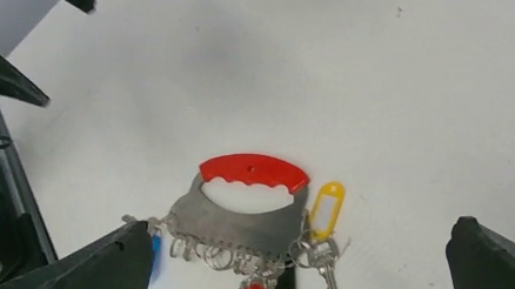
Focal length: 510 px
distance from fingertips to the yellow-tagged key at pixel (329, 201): 25.9cm.
